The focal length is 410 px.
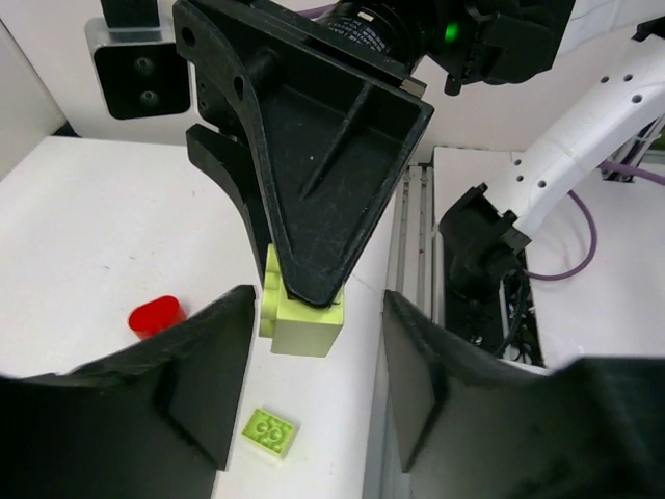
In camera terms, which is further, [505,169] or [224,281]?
[224,281]

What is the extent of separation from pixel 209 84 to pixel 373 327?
385 mm

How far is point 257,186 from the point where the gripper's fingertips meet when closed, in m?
0.061

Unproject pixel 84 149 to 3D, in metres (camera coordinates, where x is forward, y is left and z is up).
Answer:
(0.769, 0.472, 0.198)

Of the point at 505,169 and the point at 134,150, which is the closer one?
the point at 505,169

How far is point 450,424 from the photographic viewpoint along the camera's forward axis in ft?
0.207

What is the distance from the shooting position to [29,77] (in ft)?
2.432

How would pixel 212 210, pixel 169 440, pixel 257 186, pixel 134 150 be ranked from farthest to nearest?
pixel 134 150 → pixel 212 210 → pixel 257 186 → pixel 169 440

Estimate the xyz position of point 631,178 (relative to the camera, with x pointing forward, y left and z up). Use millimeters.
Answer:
(659, -488, 123)

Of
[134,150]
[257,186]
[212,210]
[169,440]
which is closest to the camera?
[169,440]

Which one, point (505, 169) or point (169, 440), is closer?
point (169, 440)

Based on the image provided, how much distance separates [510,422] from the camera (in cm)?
4.8

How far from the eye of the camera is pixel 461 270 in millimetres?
493

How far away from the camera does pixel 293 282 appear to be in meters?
0.116

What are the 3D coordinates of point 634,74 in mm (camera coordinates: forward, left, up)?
(352, -263, 156)

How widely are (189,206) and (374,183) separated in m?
0.580

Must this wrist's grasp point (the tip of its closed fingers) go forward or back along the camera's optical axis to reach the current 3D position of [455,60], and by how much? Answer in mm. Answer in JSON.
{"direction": "forward", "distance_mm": 84}

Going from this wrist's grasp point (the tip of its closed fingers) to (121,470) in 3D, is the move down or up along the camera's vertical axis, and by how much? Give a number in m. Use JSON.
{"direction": "down", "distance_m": 0.018}

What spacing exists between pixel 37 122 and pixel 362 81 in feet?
2.874

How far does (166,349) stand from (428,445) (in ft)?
0.189

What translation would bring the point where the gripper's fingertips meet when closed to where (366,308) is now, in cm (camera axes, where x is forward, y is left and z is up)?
(38.0, -5.0, -5.4)

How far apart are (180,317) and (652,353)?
0.569 meters

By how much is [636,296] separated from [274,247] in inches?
22.91

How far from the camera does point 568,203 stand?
0.635m

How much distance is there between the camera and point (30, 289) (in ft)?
1.851

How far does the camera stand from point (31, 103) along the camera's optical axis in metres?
0.755

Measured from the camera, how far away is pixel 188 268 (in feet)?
1.900
